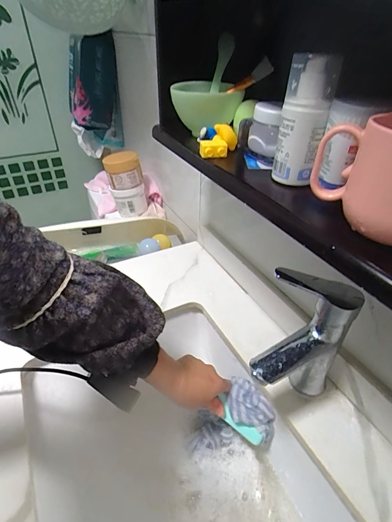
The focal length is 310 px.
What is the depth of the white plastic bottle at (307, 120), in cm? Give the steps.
Edges: (318, 53), (292, 186)
True size: about 13.0 cm
Apparent size = sqrt((318 - 292)^2 + (186 - 53)^2) = 136 px
Depth = focal length * true size / apparent size = 310 * 13.0 / 136 = 29.6 cm
